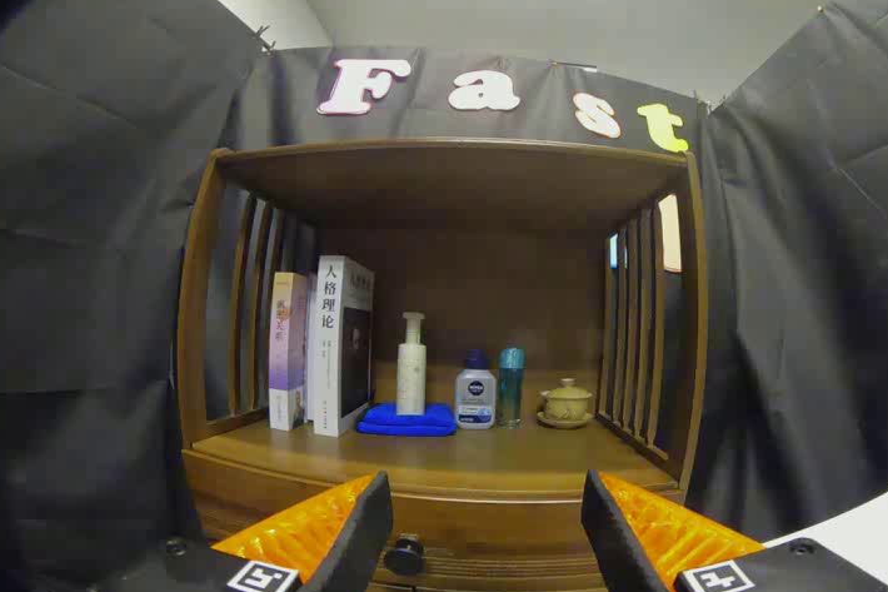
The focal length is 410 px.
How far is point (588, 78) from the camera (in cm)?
125.0
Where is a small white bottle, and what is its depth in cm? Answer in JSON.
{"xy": [478, 384], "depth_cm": 59.1}
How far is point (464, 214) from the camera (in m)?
0.626
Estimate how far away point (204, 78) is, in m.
0.812
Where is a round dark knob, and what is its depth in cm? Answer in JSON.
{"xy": [405, 557], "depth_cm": 29.7}
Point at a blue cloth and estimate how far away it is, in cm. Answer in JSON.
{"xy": [383, 422], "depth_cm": 52.8}
